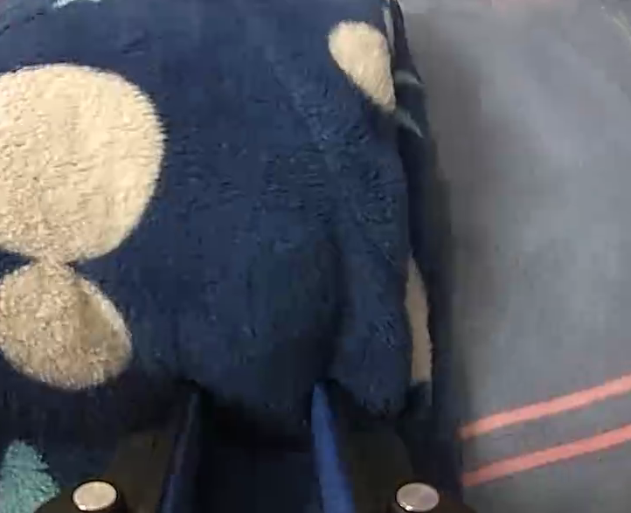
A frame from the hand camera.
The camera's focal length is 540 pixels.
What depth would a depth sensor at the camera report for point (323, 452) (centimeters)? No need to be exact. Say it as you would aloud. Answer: nine centimetres
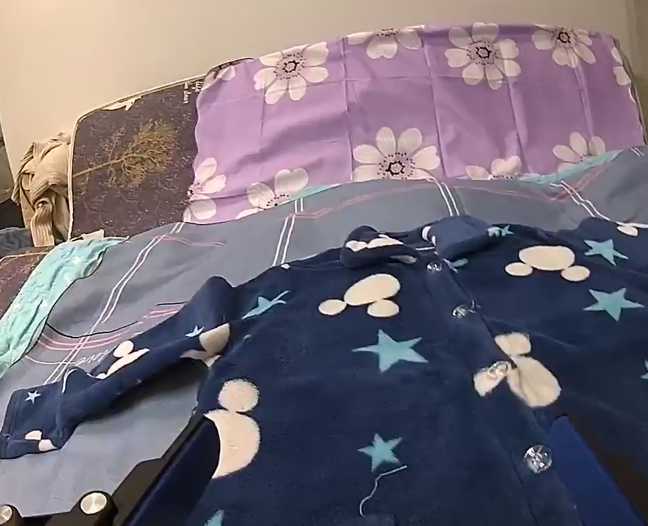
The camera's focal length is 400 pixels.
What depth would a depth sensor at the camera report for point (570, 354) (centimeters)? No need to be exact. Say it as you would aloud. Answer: twenty-five centimetres
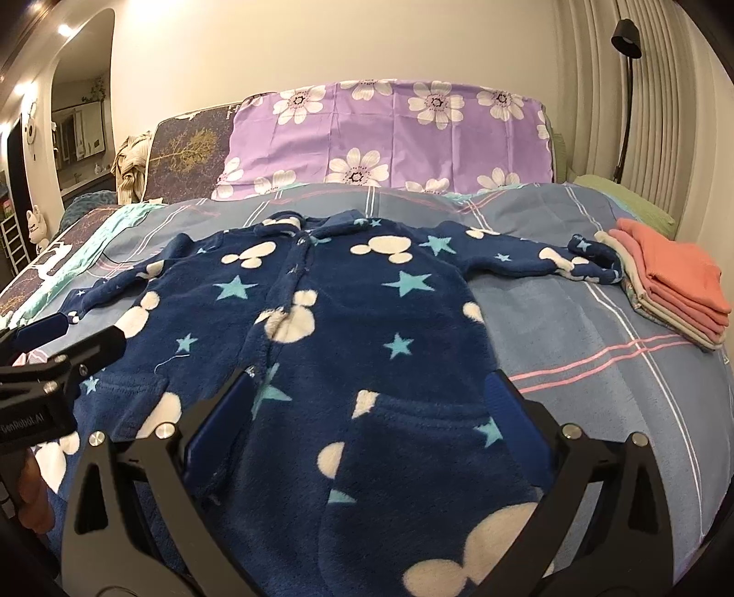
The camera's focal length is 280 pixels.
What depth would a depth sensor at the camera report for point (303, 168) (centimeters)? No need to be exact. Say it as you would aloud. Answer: one hundred two centimetres
